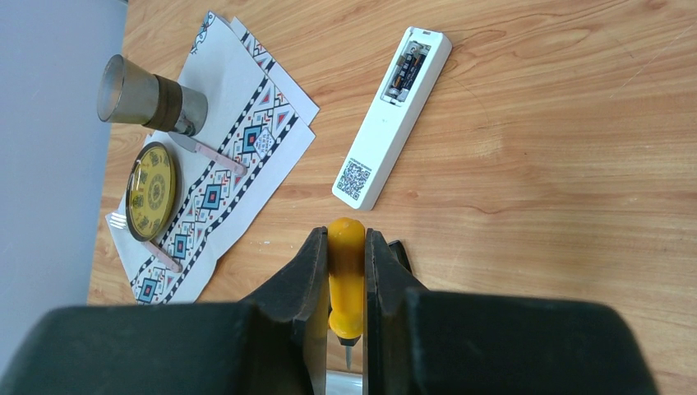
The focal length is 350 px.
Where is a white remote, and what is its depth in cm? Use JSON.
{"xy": [419, 58], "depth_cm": 26.7}
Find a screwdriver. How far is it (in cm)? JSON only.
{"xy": [344, 230], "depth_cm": 13.5}
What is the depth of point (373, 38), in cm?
32.3
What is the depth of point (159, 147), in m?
0.53
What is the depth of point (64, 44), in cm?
69.8
